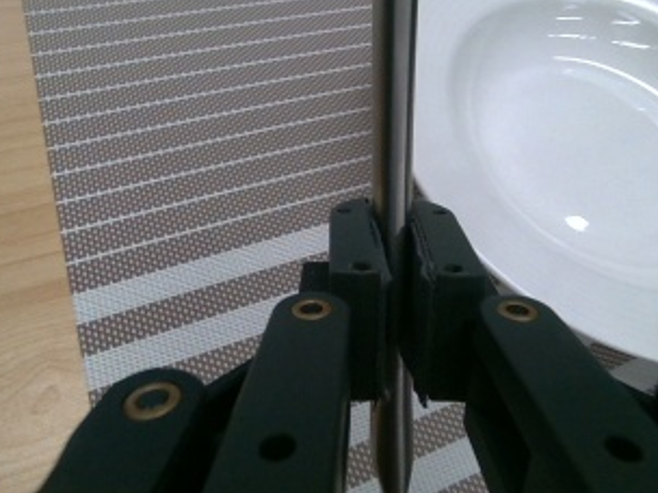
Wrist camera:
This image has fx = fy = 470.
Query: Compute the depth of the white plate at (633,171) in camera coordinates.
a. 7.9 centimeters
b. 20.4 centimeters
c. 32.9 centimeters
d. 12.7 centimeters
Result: b. 20.4 centimeters
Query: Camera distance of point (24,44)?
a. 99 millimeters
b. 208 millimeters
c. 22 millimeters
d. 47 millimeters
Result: b. 208 millimeters
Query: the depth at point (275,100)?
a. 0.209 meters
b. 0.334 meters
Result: a. 0.209 meters
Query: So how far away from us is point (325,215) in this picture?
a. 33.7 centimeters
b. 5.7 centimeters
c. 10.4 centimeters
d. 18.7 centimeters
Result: d. 18.7 centimeters
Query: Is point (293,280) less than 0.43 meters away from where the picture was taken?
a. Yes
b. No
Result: a. Yes
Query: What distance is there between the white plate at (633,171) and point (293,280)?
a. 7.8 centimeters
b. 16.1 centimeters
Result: b. 16.1 centimeters
